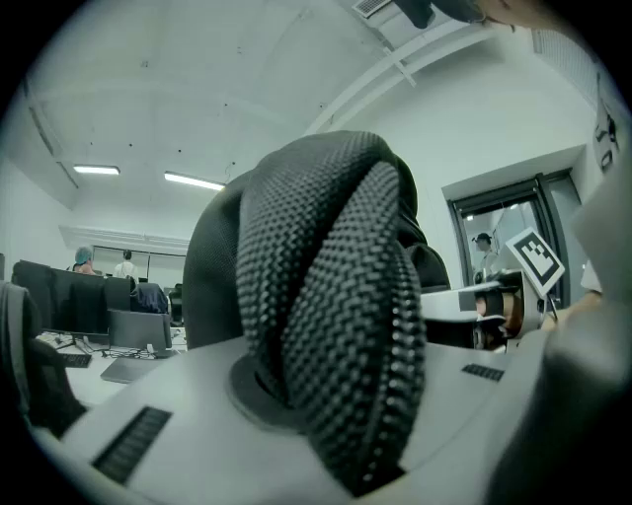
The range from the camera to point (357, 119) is 1.39 m.
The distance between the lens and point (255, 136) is 1.81 m.
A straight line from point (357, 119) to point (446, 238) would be 1.63 m long.
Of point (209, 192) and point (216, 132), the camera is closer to point (216, 132).
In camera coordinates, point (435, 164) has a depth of 0.82 m.
